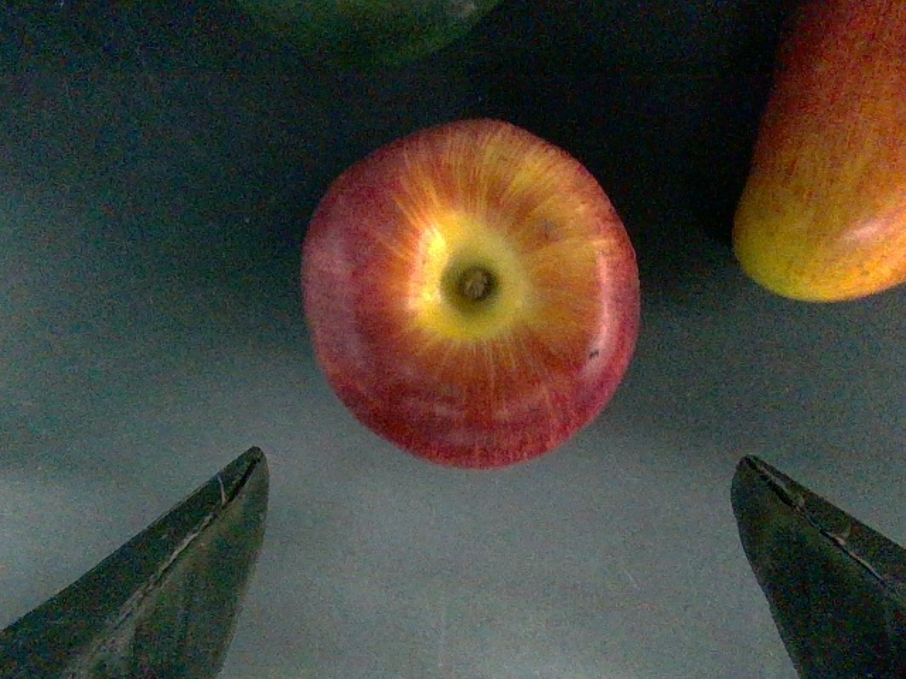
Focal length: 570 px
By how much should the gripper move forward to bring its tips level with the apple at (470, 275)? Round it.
0.03 m.
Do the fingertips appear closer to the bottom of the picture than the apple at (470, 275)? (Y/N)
Y.
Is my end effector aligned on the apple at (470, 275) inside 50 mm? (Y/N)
Y.
